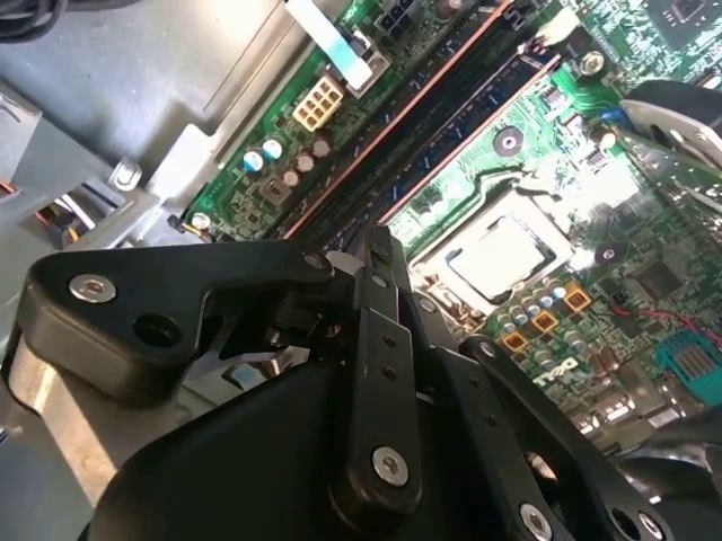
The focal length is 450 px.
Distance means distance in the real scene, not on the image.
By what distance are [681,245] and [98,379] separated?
0.766 feet

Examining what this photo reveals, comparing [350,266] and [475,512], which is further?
[350,266]

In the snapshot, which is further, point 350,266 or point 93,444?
point 350,266

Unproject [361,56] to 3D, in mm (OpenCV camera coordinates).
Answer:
(1, -77, 161)

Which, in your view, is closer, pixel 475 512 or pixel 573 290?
pixel 475 512

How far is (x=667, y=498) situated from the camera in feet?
0.592

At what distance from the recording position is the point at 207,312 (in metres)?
0.088

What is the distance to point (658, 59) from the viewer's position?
0.163 m

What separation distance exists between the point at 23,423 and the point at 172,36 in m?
0.164

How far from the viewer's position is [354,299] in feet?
0.354

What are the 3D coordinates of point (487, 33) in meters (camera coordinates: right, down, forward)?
(0.045, -0.083, 0.155)

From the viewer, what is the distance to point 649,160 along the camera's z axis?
15.8cm

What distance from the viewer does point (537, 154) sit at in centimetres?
18.4

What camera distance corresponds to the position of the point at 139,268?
0.258 feet

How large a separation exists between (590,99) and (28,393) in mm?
194

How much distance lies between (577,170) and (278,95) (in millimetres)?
129

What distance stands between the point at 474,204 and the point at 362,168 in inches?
2.04

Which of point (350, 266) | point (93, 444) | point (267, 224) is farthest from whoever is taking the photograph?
point (267, 224)

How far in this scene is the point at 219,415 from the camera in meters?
0.067

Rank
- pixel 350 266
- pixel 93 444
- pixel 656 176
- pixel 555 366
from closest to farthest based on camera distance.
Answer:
pixel 93 444, pixel 350 266, pixel 656 176, pixel 555 366

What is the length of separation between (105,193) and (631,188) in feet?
0.766

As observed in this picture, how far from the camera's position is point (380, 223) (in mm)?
165

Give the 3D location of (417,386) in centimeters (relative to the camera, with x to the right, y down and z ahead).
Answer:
(1.3, 2.6, 10.0)
